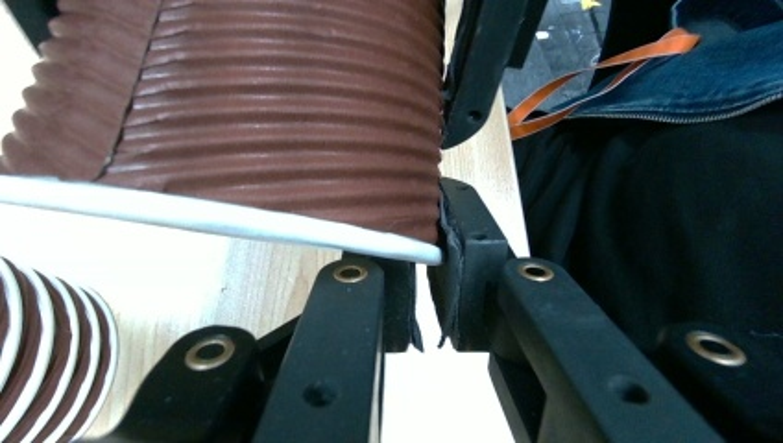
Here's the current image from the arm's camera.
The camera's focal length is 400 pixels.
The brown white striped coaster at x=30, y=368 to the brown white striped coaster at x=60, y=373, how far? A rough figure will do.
14mm
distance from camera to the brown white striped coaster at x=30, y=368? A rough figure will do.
139mm
